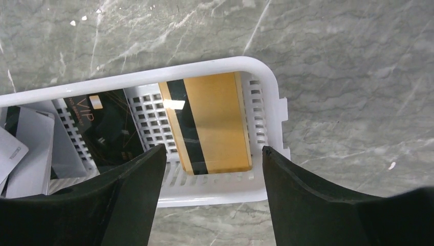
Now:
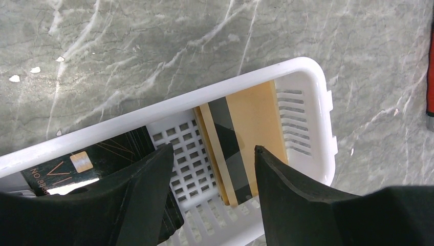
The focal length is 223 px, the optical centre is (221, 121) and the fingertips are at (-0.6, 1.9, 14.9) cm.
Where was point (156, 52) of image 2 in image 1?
[168, 11]
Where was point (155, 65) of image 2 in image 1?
[167, 24]
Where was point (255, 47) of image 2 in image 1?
[273, 16]
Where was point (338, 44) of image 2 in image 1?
[408, 23]
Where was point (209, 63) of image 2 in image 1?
[218, 28]
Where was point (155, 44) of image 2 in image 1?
[168, 4]
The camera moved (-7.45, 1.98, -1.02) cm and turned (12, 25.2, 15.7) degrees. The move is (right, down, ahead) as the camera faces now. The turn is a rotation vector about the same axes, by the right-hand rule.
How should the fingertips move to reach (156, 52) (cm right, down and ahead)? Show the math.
In image 1: (168, 11)
Lens distortion: small
Without the rotation = (168, 11) rotated by (-12, -25.2, -15.7) degrees = (25, 80)
Parallax in x = 25 - 156 = -131 px
Pixels from centre = 25 - 221 = -196 px
Depth = (focal length · move right - pixels from centre · move ahead) / parallax = (223 · (-7.45) - (-196) · (-1.02)) / (-131) = (-1661.35 - 199.92) / (-131) = -1861.27 / (-131) = 14.2 cm
Right of the camera = (x - centre x) · depth / focal length = (156 - 221) · 14.2 / 223 = -4.1 cm
Down from the camera = (y - centre y) · depth / focal length = (52 - 121) · 14.2 / 223 = -4.4 cm
Offset = (right, down, depth) - fingertips = (-4.1, -4.4, 14.2) - (-0.6, 1.9, 14.9) = (-3.5, -6.3, -0.7) cm
Between the fingers? no
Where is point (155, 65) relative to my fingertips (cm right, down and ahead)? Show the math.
In image 1: (167, 24)
Lens distortion: small
Without the rotation = (167, 24) rotated by (-12, -25.2, -15.7) degrees = (26, 94)
Parallax in x = 26 - 155 = -129 px
Pixels from centre = 26 - 221 = -195 px
Depth = (focal length · move right - pixels from centre · move ahead) / parallax = (223 · (-7.45) - (-195) · (-1.02)) / (-129) = (-1661.35 - 198.9) / (-129) = -1860.25 / (-129) = 14.4 cm
Right of the camera = (x - centre x) · depth / focal length = (155 - 221) · 14.4 / 223 = -4.3 cm
Down from the camera = (y - centre y) · depth / focal length = (65 - 121) · 14.4 / 223 = -3.6 cm
Offset = (right, down, depth) - fingertips = (-4.3, -3.6, 14.4) - (-0.6, 1.9, 14.9) = (-3.7, -5.5, -0.5) cm
Between the fingers? no
